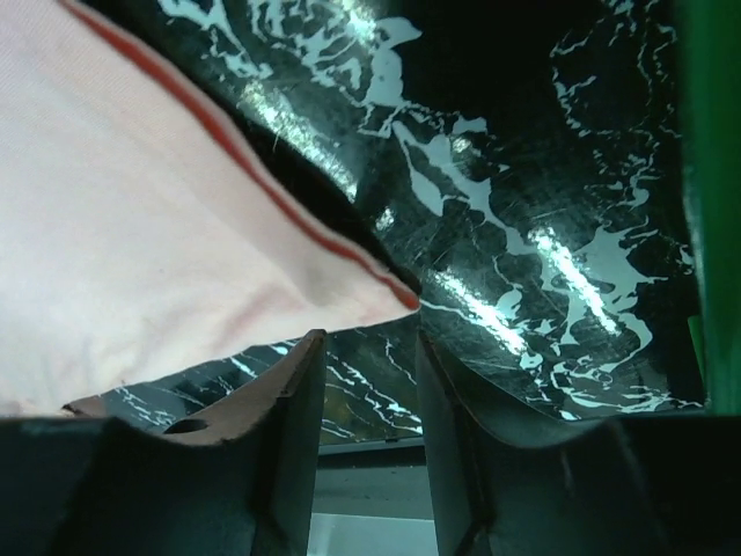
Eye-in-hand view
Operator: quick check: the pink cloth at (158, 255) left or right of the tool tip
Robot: left
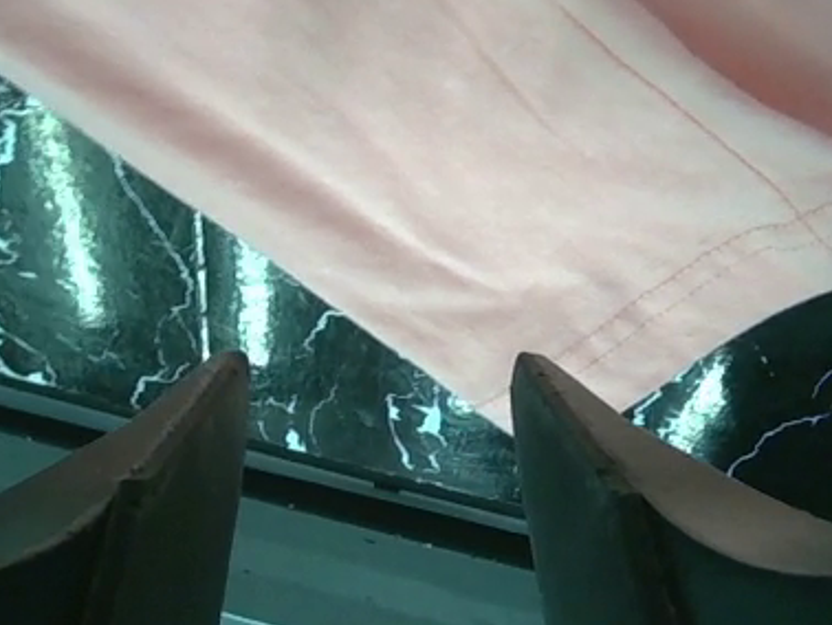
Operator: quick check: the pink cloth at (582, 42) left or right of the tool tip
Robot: right
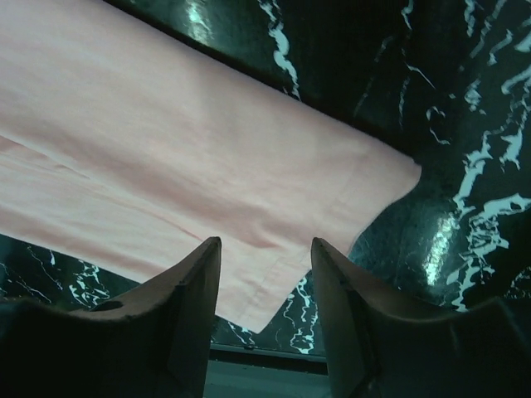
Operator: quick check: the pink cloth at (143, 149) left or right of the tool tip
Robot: left
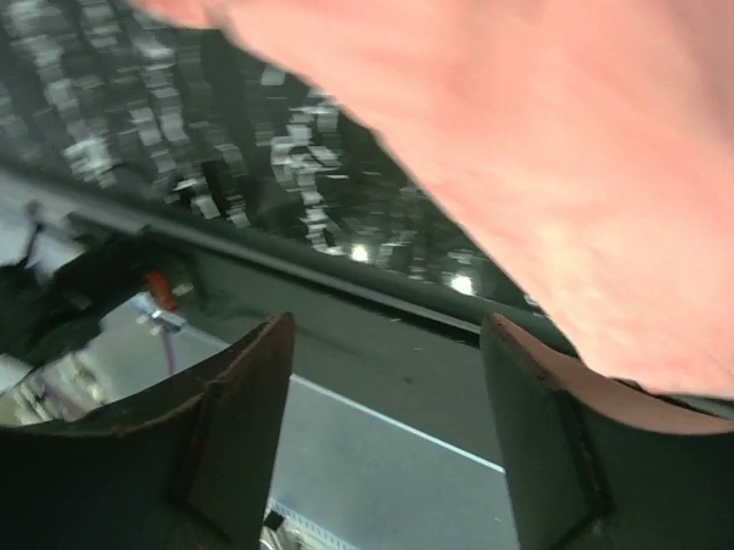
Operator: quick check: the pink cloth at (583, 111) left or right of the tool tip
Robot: right
